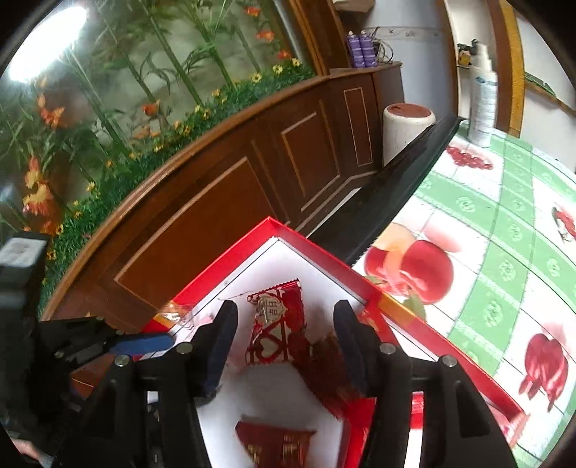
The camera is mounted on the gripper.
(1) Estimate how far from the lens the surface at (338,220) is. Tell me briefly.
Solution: Estimated at 21.8 cm.
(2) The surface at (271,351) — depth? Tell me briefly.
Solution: Somewhere near 12.2 cm.
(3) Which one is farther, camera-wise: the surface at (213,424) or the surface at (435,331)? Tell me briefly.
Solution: It's the surface at (213,424).
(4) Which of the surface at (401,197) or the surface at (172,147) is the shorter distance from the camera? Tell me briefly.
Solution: the surface at (401,197)
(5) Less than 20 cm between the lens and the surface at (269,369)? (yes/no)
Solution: yes
